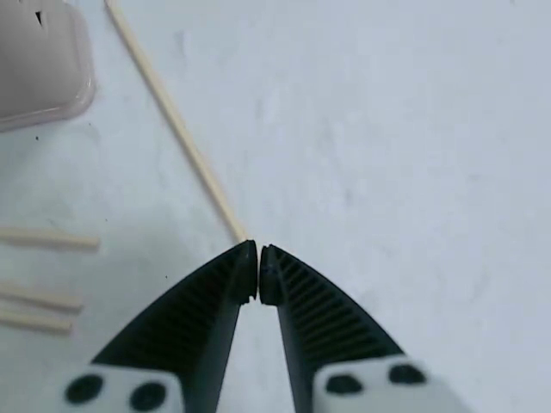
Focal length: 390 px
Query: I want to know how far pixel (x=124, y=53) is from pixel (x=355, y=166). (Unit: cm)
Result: Close to 14.4 cm.
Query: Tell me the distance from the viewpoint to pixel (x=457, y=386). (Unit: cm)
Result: About 18.6 cm.
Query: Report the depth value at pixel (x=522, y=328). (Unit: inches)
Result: The depth is 7.5 in.
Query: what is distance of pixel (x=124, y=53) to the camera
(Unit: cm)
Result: Maybe 22.1 cm.
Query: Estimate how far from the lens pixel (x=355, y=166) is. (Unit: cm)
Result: I'd say 20.8 cm.
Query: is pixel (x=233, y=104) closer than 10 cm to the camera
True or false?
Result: false
